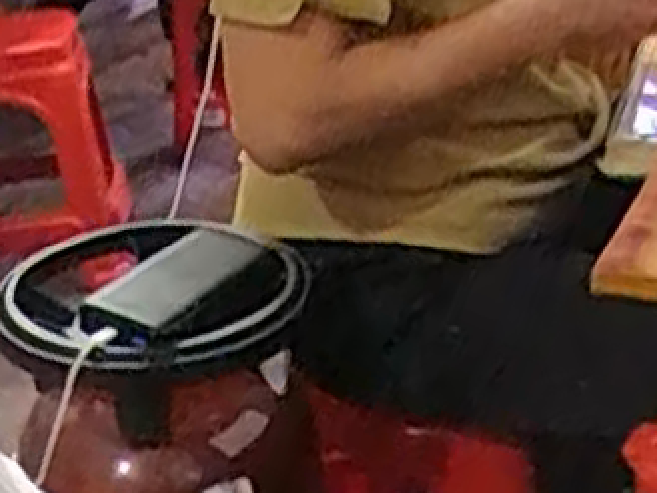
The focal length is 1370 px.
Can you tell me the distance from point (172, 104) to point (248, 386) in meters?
1.98

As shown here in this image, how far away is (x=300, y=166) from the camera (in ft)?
3.31

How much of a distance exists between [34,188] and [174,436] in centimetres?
138.6

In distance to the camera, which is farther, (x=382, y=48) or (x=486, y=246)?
(x=486, y=246)

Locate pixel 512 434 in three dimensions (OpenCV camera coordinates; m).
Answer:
(0.160, 0.164, 1.218)

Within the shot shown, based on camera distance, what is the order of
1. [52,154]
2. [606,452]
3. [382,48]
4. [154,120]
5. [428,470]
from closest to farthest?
[382,48] < [606,452] < [428,470] < [52,154] < [154,120]

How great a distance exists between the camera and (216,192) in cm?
233.5

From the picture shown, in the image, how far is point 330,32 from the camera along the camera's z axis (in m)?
0.90

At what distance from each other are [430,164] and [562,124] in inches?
3.96

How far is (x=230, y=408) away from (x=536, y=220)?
0.28m

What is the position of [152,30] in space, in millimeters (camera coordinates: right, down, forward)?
(-371, -456, 2867)

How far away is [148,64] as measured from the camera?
9.538ft

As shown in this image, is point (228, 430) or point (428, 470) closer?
point (228, 430)

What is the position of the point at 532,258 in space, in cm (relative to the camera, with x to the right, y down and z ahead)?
(16.0, 0.9, 109.6)

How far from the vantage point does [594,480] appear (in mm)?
1174

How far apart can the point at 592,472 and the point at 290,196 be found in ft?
1.16

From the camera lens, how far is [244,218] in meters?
1.13

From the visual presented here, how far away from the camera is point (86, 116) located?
2224 millimetres

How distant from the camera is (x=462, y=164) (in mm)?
1040

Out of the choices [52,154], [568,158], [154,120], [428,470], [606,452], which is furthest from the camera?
[154,120]

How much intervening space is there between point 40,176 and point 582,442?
51.69 inches

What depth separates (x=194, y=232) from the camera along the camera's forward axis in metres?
1.05

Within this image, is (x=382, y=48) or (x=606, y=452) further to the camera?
(x=606, y=452)
